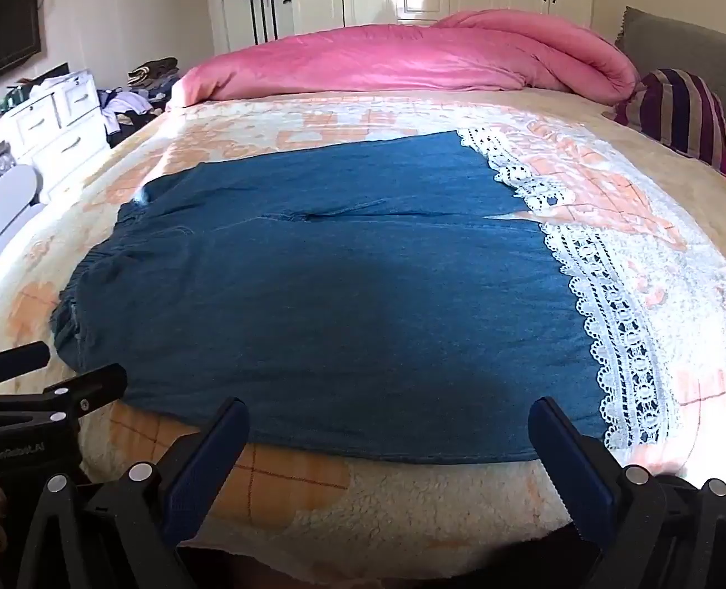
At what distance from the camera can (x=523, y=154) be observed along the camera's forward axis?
425mm

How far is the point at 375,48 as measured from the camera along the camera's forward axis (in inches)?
29.48

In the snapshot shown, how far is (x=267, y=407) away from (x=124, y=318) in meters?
0.149

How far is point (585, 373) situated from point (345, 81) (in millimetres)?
872

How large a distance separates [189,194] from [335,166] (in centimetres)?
17.5

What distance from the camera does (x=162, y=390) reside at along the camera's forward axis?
0.189 metres

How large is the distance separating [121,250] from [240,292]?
16.6 centimetres

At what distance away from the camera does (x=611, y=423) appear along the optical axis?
0.491 ft

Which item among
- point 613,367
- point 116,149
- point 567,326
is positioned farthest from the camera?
point 116,149

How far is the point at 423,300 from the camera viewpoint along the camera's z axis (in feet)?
0.739

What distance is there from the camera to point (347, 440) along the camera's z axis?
16.7 centimetres

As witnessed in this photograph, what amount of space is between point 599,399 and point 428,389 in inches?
4.17

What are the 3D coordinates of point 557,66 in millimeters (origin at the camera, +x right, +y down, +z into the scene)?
(665, -820, 865)

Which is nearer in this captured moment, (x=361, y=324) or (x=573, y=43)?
(x=361, y=324)

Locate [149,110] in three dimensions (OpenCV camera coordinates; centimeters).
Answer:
(-118.2, -101.4, 141.0)

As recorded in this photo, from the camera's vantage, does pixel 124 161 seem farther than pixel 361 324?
Yes

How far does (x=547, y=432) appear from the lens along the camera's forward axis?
8.7 centimetres

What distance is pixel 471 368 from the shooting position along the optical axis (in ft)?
0.616

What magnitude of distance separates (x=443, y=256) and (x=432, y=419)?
13.0 centimetres

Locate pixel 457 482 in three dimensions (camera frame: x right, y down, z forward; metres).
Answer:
(0.049, 0.099, 0.157)

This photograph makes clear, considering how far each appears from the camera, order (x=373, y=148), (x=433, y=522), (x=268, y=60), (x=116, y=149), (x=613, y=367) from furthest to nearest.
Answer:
(x=268, y=60) → (x=116, y=149) → (x=373, y=148) → (x=613, y=367) → (x=433, y=522)

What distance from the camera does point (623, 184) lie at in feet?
1.164

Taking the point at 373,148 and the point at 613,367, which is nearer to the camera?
the point at 613,367
